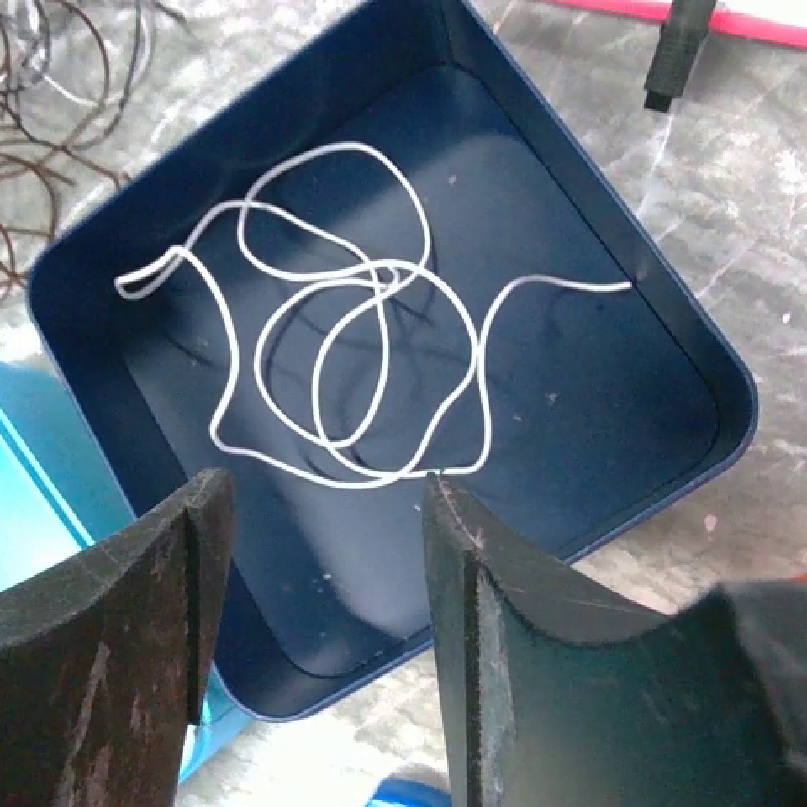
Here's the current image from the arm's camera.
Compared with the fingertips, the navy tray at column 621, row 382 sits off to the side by ten centimetres right.
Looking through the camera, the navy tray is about twenty-six centimetres away.
